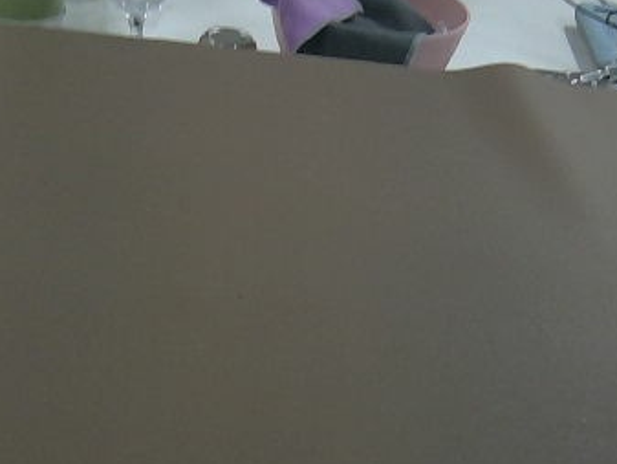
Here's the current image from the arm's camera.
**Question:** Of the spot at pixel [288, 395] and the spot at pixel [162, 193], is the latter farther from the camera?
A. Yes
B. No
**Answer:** A.

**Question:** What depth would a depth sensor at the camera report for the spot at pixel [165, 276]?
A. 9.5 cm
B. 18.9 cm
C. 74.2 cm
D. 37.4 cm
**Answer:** D.

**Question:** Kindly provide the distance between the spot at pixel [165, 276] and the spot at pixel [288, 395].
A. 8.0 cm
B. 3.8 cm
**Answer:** A.

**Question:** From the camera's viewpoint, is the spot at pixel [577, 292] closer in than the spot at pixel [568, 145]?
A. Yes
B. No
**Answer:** A.

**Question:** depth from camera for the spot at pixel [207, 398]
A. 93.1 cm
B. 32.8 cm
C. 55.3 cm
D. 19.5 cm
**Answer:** B.

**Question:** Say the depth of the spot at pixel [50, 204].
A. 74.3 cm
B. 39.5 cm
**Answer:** B.

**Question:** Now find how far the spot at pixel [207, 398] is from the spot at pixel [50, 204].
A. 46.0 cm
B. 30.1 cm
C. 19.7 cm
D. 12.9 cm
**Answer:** D.

